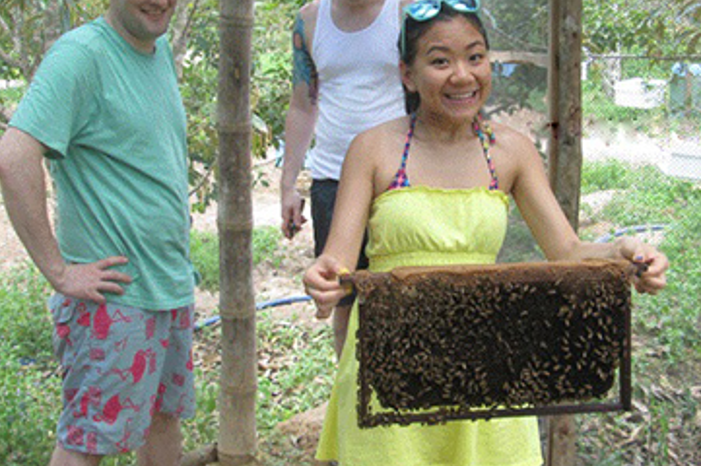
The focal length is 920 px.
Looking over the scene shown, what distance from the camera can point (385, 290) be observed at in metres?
2.16

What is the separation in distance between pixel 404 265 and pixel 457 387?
35 centimetres

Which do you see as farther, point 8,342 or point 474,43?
point 8,342

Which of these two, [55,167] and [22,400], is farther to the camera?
[22,400]

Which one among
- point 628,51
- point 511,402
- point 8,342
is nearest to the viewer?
point 511,402

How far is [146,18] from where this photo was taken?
2940mm

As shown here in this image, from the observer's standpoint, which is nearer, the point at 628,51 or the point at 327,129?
the point at 327,129

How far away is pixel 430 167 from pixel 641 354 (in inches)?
143

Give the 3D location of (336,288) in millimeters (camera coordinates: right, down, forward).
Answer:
(-31, 131, 2185)

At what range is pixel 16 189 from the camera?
106 inches

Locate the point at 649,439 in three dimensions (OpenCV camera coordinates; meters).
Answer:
(1.48, 1.03, 4.49)

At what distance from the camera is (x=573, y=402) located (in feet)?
7.83

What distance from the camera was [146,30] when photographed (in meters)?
2.95

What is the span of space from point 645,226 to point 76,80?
6.96 metres

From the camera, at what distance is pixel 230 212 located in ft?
13.8

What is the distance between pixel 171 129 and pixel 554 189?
1.37m

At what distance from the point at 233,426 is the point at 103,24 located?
2108mm

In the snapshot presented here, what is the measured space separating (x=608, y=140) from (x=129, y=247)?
12391 millimetres

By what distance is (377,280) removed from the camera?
7.04 feet

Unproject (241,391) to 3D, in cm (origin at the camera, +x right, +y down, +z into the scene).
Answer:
(-50, 73, 429)

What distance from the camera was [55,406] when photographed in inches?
205

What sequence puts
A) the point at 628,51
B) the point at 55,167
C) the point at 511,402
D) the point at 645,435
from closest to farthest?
the point at 511,402 < the point at 55,167 < the point at 645,435 < the point at 628,51

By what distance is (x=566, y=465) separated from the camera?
3.50 m
